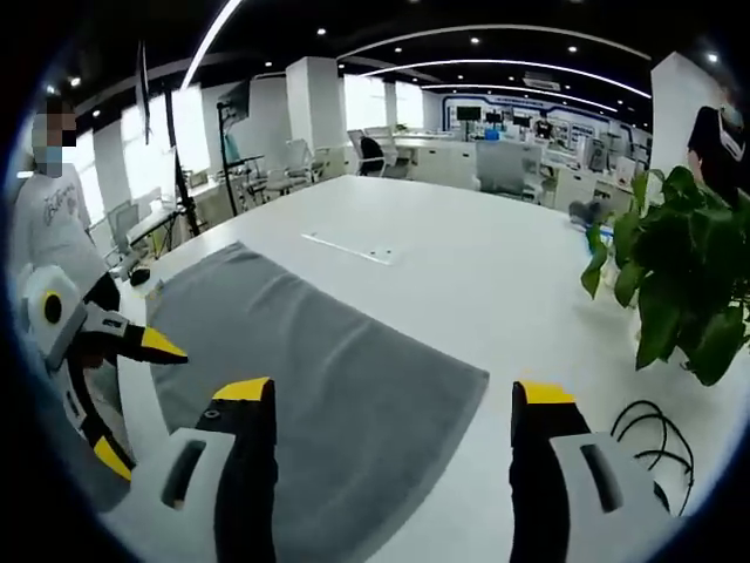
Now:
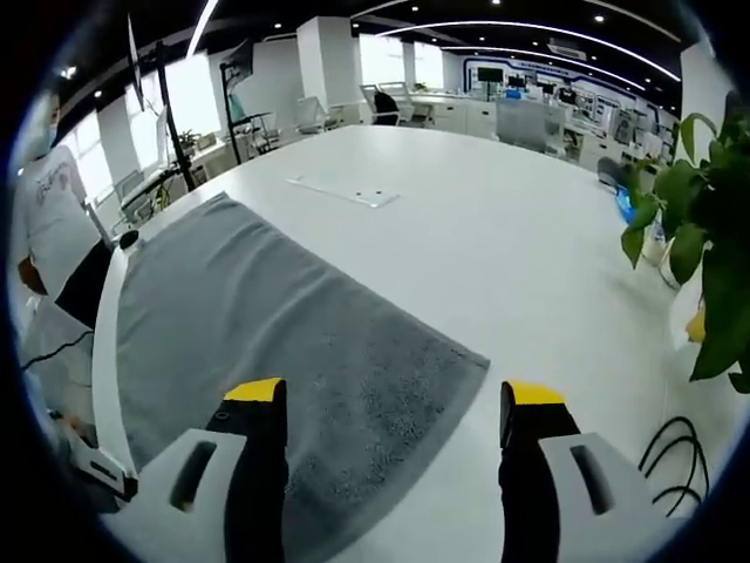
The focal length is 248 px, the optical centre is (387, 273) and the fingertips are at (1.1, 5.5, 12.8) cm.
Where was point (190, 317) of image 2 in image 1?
[243, 359]
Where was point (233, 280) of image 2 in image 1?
[282, 328]
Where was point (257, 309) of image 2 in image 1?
[306, 351]
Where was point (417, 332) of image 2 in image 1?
[434, 357]
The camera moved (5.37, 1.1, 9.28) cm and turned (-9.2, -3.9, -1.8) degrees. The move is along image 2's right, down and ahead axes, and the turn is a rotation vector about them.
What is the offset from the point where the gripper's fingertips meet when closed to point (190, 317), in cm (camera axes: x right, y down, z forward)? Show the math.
Same point in image 1: (243, 359)
Lens distortion: too large to triangulate
Depth by eye ≈ 22.7 cm
Right of the camera ≈ -24.0 cm
Down from the camera ≈ 5.3 cm
From the fingertips = (right, down, depth) − fingertips = (-24.0, 5.3, 22.7) − (1.1, 5.5, 12.8) = (-25.1, -0.2, 9.9) cm
Between the fingers? no
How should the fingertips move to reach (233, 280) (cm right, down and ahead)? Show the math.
Same point in image 1: (282, 328)
Lens distortion: too large to triangulate
Depth by eye ≈ 26.8 cm
Right of the camera ≈ -19.3 cm
Down from the camera ≈ 0.9 cm
From the fingertips = (right, down, depth) − fingertips = (-19.3, 0.9, 26.8) − (1.1, 5.5, 12.8) = (-20.4, -4.6, 14.0) cm
Between the fingers? no
